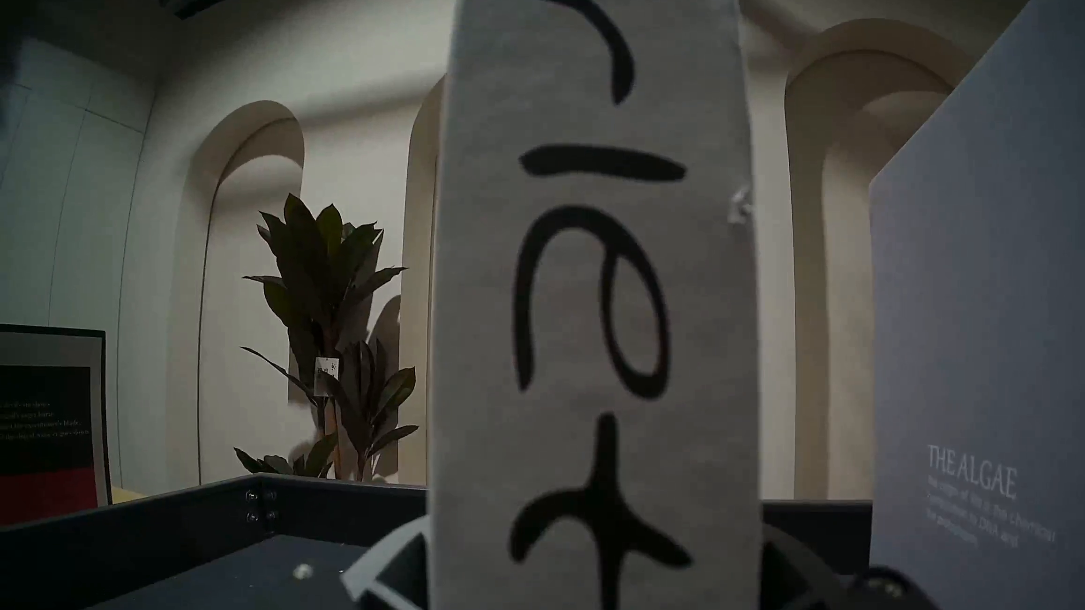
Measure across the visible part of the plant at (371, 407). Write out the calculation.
Real size ≈ 24.1 cm
Opposite edges: (341, 418), (410, 394)
Size in the image = √((410 - 341)² + (418 - 394)²) = 73 px
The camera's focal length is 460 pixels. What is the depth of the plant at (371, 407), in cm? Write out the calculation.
Distance = focal length · real size / size in the image = 460 · 24.1 / 73 = 151.9 cm
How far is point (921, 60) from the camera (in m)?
1.394
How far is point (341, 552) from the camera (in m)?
0.369
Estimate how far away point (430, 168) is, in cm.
169.8
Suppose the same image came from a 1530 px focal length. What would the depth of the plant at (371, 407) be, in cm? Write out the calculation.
Distance = focal length · real size / size in the image = 1530 · 24.1 / 73 = 505.1 cm
